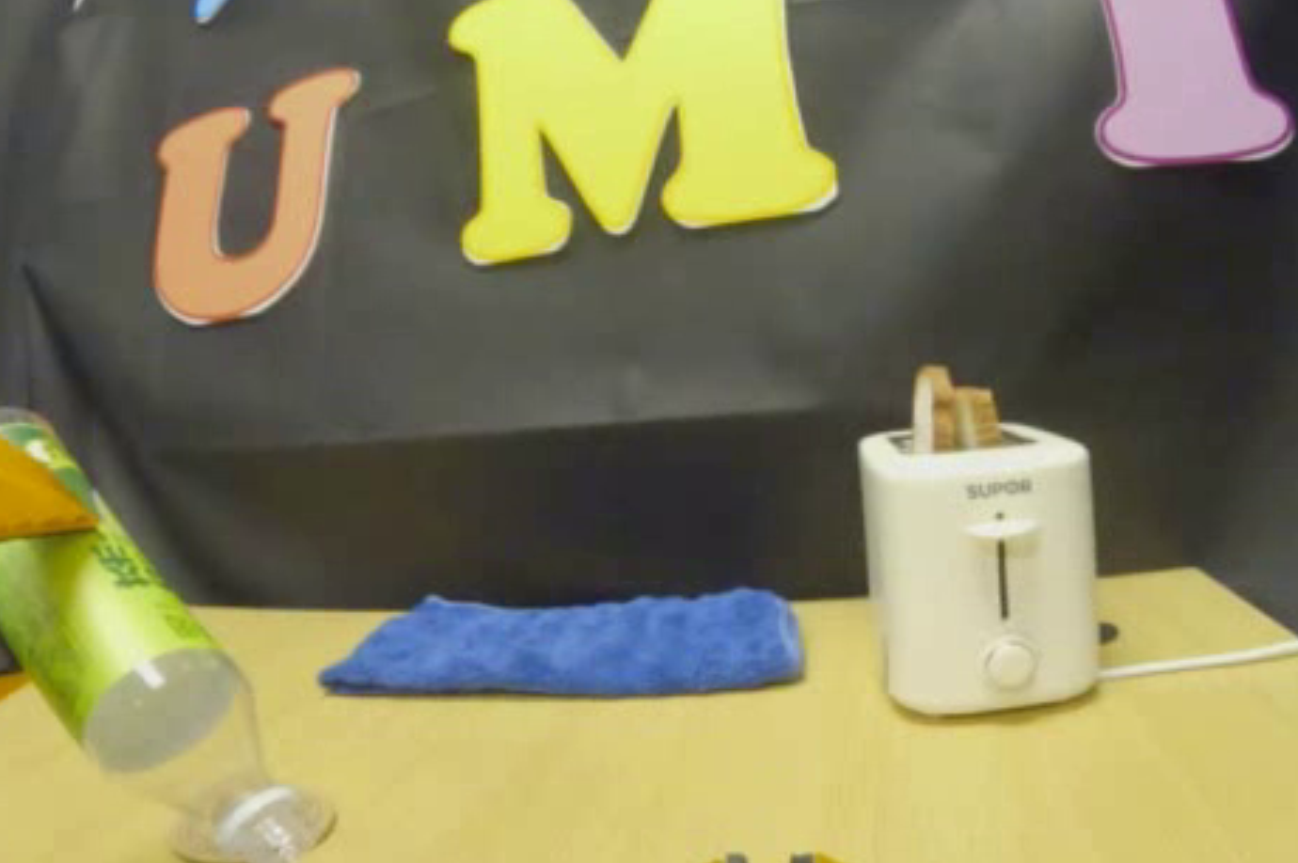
Question: which way would the white toaster have to go, left or right, to be in the middle of the frame horizontally? Answer in JSON.
Answer: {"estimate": "left"}

Question: Which way along the image's horizontal axis does the blue towel at pixel (x=630, y=647) need to go to meet the white toaster? Reply with left or right. Answer in JSON.
Answer: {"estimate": "right"}

Question: Is the measured width of the white toaster below 20 centimetres? Answer in JSON.
Answer: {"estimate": true}

